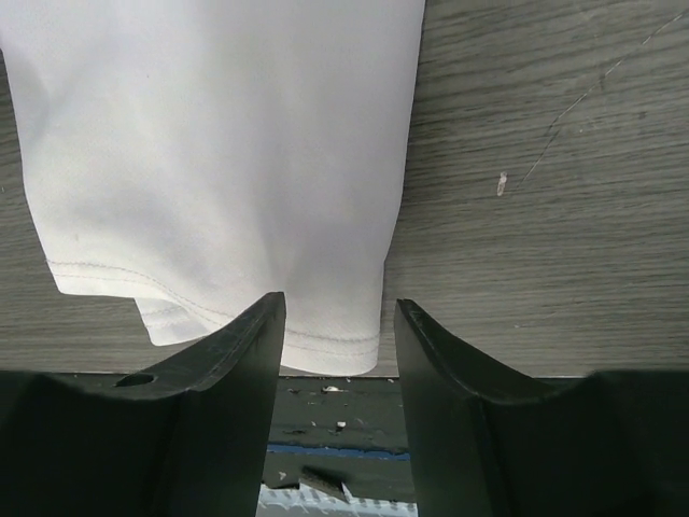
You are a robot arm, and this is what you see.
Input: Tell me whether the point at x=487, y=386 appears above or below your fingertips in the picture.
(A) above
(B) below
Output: (B) below
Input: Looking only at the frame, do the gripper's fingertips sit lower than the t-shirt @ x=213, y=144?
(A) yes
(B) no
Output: (A) yes
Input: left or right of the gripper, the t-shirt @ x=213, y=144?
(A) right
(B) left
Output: (B) left
